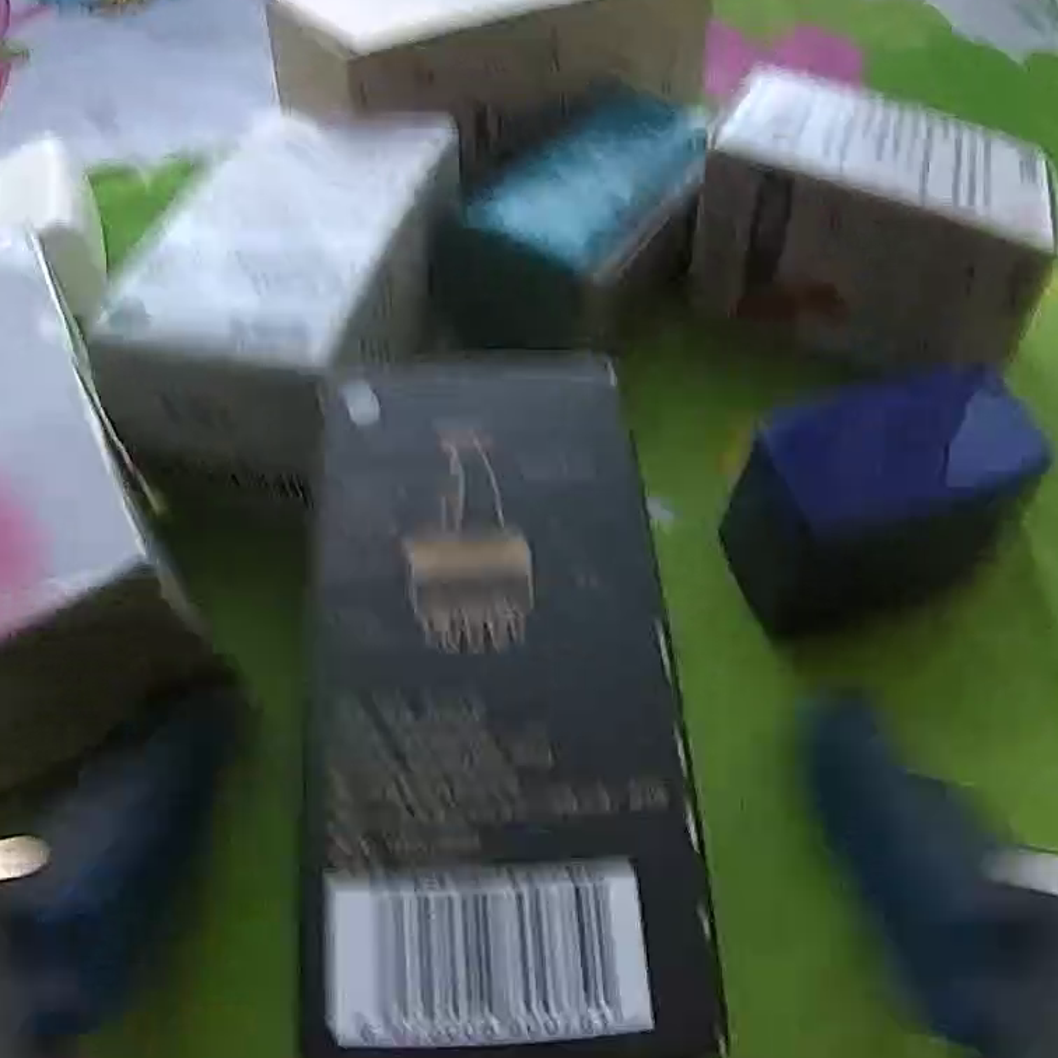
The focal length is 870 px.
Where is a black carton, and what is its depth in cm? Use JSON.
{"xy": [507, 907], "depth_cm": 7.0}
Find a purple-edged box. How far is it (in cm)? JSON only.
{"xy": [864, 496], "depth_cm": 11.4}
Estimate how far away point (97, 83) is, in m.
0.243
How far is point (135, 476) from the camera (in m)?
0.129
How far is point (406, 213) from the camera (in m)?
0.134
